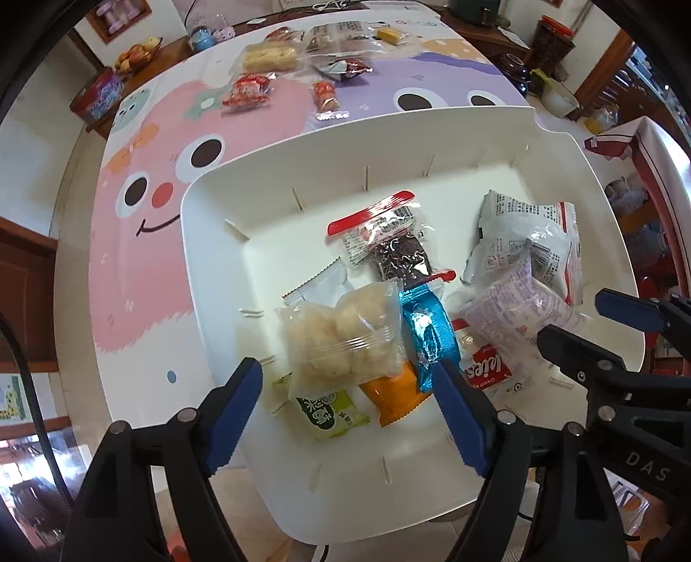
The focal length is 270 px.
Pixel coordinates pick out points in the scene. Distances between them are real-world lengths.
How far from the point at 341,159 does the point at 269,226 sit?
0.282 ft

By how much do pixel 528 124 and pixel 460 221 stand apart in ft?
0.410

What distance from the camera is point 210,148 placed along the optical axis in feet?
0.801

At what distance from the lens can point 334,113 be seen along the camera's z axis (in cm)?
24.3

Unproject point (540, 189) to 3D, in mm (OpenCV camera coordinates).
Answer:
(202, -107, 203)

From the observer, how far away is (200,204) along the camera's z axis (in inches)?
5.95

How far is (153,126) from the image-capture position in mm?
261

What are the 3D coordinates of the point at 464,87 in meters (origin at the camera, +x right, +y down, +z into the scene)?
(0.161, -0.274, 0.247)

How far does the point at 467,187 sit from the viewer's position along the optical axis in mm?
223

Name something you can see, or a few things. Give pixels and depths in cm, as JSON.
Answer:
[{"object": "blue wrapper", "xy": [426, 328], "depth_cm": 18.3}, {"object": "white tray", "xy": [207, 241], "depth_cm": 15.8}, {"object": "cartoon-print tablecloth", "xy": [143, 241], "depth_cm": 23.3}, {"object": "green pack", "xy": [328, 410], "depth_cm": 18.5}, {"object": "orange bar", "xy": [388, 394], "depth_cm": 18.4}, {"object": "red header", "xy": [388, 246], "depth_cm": 20.8}]

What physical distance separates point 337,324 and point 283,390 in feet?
0.259

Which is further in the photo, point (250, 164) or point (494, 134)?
point (494, 134)

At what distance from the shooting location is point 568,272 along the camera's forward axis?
0.487 feet

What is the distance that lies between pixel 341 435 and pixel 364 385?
2.01 inches

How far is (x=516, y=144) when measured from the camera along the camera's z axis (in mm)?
191

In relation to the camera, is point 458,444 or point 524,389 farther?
point 524,389

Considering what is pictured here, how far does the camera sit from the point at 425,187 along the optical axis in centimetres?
22.4

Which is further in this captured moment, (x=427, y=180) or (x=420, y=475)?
(x=427, y=180)
